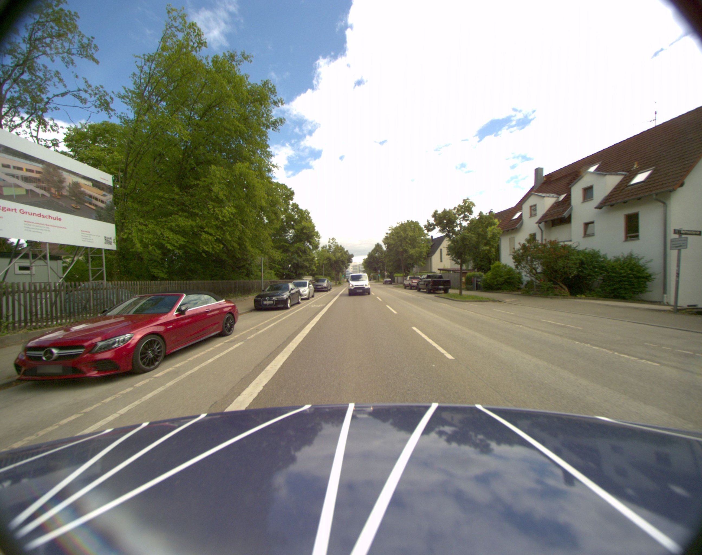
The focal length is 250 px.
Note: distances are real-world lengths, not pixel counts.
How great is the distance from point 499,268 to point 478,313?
11.9m

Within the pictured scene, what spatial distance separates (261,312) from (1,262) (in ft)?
30.8

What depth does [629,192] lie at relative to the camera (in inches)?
576

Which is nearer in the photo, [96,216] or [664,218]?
[96,216]

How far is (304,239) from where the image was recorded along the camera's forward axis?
37004mm

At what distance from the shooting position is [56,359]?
12.3 ft

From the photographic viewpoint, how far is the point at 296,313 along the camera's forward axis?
40.9ft

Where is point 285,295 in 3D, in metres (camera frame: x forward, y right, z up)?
(13.55, -3.66, -0.85)

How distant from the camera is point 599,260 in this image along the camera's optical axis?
47.8 ft

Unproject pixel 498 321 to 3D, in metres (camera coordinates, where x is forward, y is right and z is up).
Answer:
(9.03, 5.34, -1.51)

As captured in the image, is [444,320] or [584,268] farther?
[584,268]

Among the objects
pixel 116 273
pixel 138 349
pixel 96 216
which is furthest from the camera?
pixel 116 273

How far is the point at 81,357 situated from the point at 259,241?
14.3m

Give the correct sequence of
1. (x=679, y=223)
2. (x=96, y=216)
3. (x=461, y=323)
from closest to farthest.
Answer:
(x=461, y=323)
(x=96, y=216)
(x=679, y=223)

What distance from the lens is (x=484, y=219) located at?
52.3 ft

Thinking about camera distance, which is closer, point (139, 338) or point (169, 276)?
point (139, 338)

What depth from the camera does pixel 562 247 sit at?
1489 centimetres

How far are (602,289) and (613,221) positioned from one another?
475 centimetres

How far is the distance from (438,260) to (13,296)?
57.5m

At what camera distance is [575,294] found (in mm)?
16200

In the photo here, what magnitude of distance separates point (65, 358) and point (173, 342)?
1525mm

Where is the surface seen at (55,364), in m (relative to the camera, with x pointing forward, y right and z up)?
(3.67, -4.42, -1.25)

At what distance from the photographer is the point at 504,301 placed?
15.3 meters
